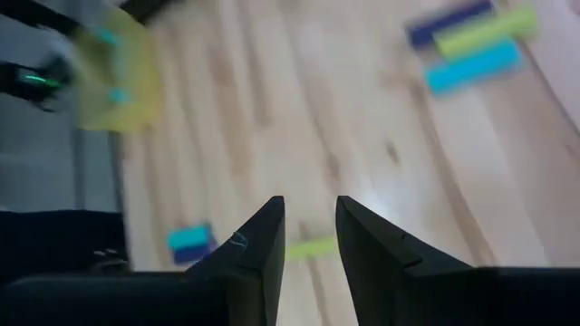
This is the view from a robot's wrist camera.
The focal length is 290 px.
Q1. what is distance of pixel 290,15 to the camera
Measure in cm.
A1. ~39.8 centimetres.

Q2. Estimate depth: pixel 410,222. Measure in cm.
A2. ~29.8 centimetres.

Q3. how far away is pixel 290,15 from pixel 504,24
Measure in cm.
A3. ~24.6 centimetres.

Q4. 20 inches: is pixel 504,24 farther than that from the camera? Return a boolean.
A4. False

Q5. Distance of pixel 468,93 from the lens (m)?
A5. ~0.287 metres.

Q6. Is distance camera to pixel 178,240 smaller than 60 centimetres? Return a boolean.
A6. True

